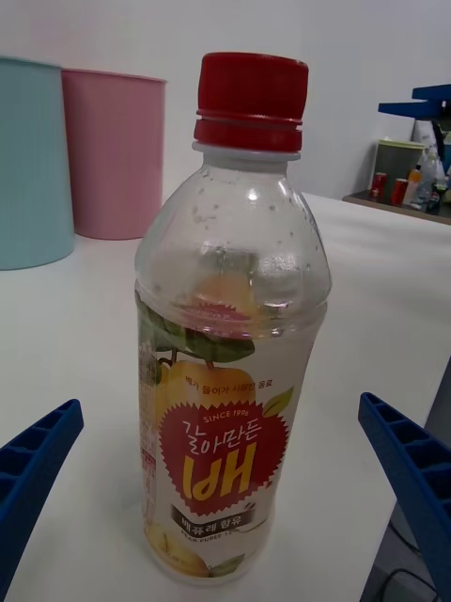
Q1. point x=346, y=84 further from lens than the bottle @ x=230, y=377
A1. yes

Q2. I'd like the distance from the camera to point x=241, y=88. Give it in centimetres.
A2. 9.2 centimetres

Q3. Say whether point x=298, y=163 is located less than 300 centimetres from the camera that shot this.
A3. yes

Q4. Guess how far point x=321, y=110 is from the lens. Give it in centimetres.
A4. 117.1 centimetres

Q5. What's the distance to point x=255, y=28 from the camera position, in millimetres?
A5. 819 millimetres

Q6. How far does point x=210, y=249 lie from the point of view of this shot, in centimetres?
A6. 10.2 centimetres

